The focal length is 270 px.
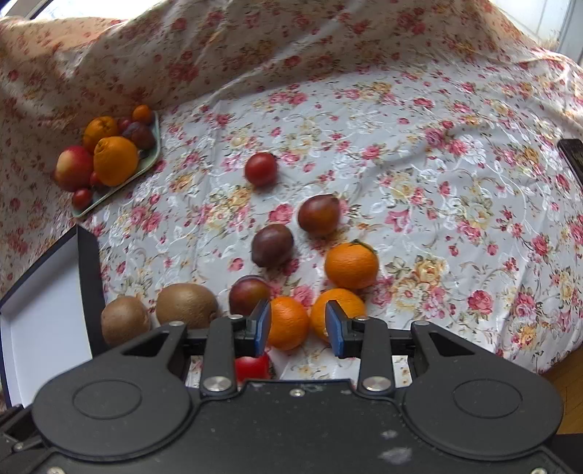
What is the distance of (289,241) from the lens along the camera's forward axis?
22.2 cm

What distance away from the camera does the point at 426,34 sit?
303mm

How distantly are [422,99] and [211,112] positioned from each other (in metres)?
0.287

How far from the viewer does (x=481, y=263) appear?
0.676 feet

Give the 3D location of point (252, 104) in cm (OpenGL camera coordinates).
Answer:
(-6.3, 18.1, -33.4)

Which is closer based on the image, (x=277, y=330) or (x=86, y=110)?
(x=277, y=330)

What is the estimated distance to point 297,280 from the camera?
0.750ft

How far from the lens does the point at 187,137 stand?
32.9 cm

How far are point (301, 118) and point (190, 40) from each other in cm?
20.7

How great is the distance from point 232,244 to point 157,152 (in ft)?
0.605

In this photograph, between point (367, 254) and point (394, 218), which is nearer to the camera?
point (367, 254)

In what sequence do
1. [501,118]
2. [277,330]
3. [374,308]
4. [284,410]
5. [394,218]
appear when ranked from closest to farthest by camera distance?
[284,410]
[277,330]
[374,308]
[394,218]
[501,118]

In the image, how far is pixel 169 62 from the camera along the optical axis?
303 mm

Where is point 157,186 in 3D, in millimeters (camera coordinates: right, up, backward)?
(-175, 65, -302)

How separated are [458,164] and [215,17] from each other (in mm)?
363

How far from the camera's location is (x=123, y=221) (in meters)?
0.290

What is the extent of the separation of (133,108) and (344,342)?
1.513ft

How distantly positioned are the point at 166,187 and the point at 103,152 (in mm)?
103

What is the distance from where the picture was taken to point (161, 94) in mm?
343

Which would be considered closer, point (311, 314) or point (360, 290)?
point (311, 314)

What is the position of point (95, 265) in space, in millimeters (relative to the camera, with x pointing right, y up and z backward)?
(-245, -32, -258)

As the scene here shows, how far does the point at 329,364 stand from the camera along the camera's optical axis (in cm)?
19.4

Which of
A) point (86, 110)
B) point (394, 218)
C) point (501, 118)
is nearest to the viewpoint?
point (394, 218)
